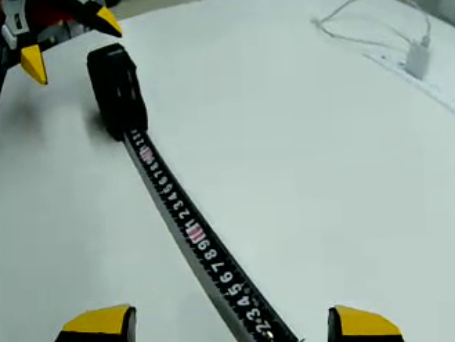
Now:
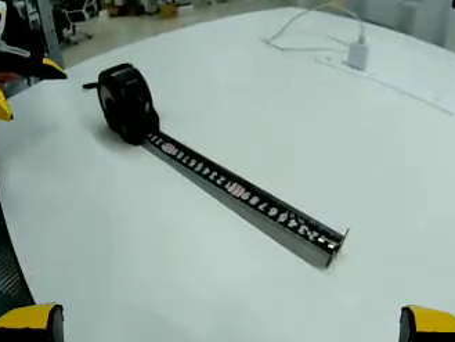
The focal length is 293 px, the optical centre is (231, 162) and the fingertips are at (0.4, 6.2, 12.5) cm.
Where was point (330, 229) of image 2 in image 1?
[286, 327]
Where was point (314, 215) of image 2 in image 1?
[272, 301]
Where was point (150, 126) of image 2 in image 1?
[136, 120]
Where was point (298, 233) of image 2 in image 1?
[244, 317]
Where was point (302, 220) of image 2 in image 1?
[256, 301]
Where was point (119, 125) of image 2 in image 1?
[104, 113]
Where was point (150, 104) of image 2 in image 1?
[136, 92]
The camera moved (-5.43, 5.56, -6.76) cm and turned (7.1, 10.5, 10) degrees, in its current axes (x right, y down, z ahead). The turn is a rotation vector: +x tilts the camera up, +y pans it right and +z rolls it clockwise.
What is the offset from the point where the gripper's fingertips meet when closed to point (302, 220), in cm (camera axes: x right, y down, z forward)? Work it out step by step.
Match in image 1: (256, 301)
Lens distortion: noticeable, but triangulation still works here
With the camera's turn undone = (256, 301) rotated by (-7.1, -10.5, -10) degrees = (231, 345)
Shift in y = 345 − 220 = 125 px
Pixels from centre = 345 − 162 = 183 px
Depth = (focal length × move down − pixels from centre × move ahead) ÷ shift = (293 × 5.56 − 183 × (-6.76)) ÷ 125 = (1629.08 − (-1237.08)) ÷ 125 = 2866.16 ÷ 125 = 22.9 cm
Right of the camera ≈ 5.8 cm
Down from the camera ≈ 4.7 cm
From the fingertips = (right, down, depth) − fingertips = (5.8, 4.7, 22.9) − (0.4, 6.2, 12.5) = (5.4, -1.5, 10.4) cm
If I closed now, would that point be between the fingertips? no
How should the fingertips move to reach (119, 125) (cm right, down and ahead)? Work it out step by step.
Match in image 1: (104, 113)
Lens distortion: noticeable, but triangulation still works here
With the camera's turn undone = (104, 113) rotated by (-7.1, -10.5, -10) degrees = (31, 176)
Shift in x = 31 − 119 = -88 px
Pixels from centre = 31 − 231 = -200 px
Depth = (focal length × move right − pixels from centre × move ahead) ÷ shift = (293 × (-5.43) − (-200) × (-6.76)) ÷ (-88) = (-1590.99 − 1352) ÷ (-88) = -2942.99 ÷ (-88) = 33.4 cm
Right of the camera ≈ -13.5 cm
Down from the camera ≈ -4.5 cm
From the fingertips = (right, down, depth) − fingertips = (-13.5, -4.5, 33.4) − (0.4, 6.2, 12.5) = (-13.9, -10.7, 20.9) cm
If I closed now, would that point be between the fingertips? no
